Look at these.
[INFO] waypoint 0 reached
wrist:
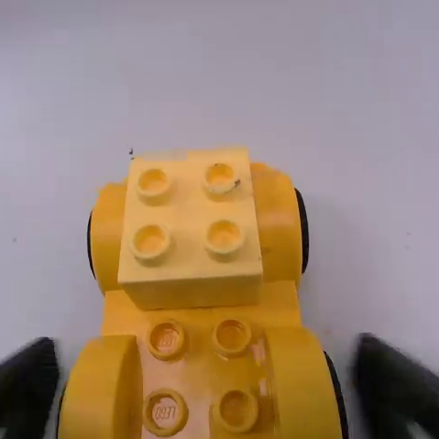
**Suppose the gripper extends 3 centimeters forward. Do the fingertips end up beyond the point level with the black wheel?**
yes

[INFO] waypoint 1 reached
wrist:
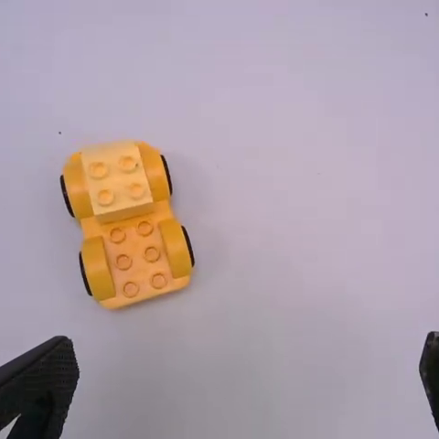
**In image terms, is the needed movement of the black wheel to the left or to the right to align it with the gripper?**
right

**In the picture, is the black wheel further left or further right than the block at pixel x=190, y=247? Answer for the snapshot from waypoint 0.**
right

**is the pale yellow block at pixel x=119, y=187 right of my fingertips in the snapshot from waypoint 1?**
no

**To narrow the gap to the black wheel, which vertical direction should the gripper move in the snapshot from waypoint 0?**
up

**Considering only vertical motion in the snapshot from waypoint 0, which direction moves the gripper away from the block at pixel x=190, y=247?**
down

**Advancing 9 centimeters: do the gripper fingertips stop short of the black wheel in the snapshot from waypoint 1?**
yes

